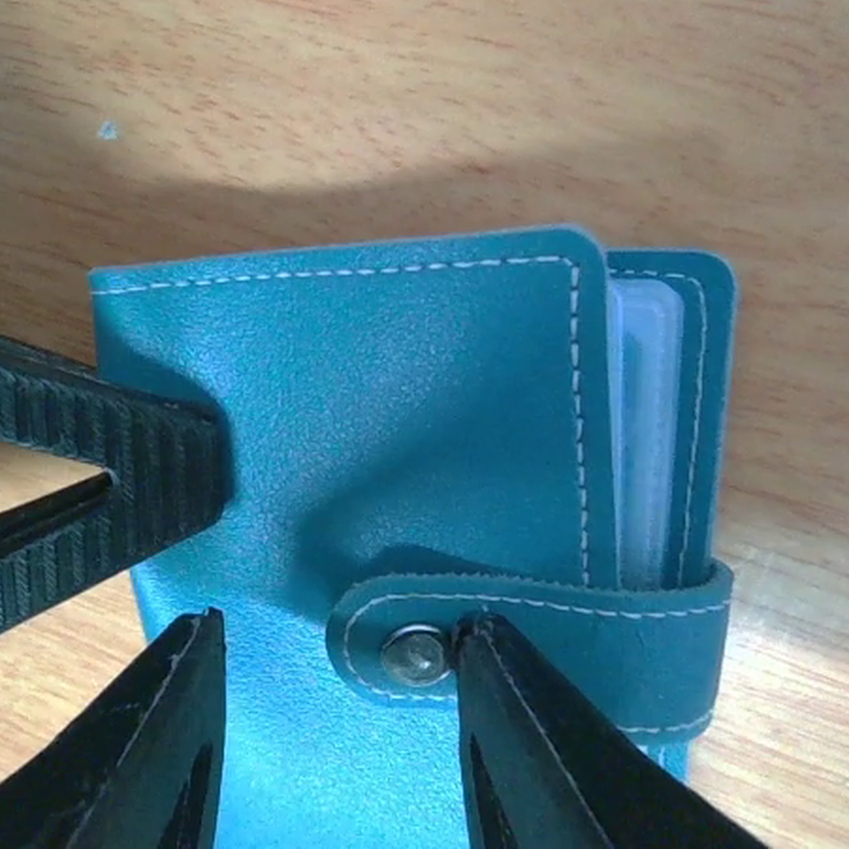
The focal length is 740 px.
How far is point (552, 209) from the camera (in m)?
0.096
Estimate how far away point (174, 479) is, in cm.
10.0
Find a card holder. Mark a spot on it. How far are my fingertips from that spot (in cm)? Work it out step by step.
Where the fingertips would meet: pixel (340, 654), depth ≈ 9.5 cm
Card holder: pixel (477, 420), depth ≈ 9.1 cm
Ahead = object depth - fingertip depth = 9.1 - 9.5 = -0.4 cm
Right of the fingertips ≈ 1.7 cm
Down from the fingertips ≈ -3.0 cm
Straight-line distance = √(ahead² + right² + down²) = √((-0.4)² + 1.7² + (-3.0)²) = 3.5 cm
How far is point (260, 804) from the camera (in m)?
0.120
